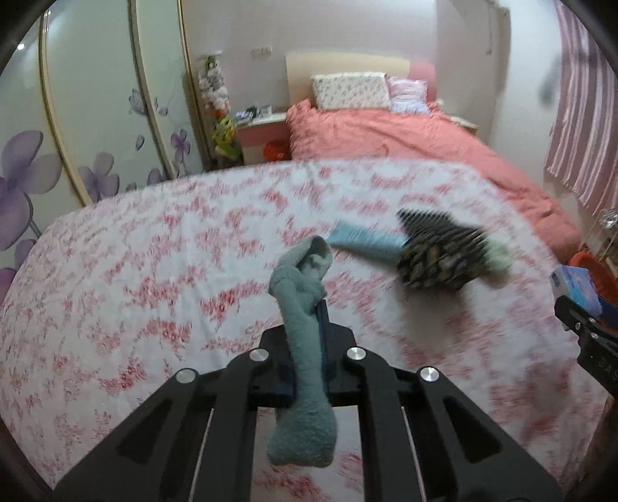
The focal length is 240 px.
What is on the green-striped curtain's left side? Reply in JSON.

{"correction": "the striped curtain is reddish and white, not green", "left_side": "a pale wall"}

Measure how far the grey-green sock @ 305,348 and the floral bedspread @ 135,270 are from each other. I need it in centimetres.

~26.5 cm

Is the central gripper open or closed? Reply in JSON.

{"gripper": "closed"}

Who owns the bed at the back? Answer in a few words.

Can't tell from the photo.

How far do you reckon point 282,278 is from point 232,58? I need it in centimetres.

~232.4 cm

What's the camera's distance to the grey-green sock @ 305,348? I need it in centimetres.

~8.5 cm

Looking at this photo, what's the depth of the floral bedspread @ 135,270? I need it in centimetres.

~24.0 cm

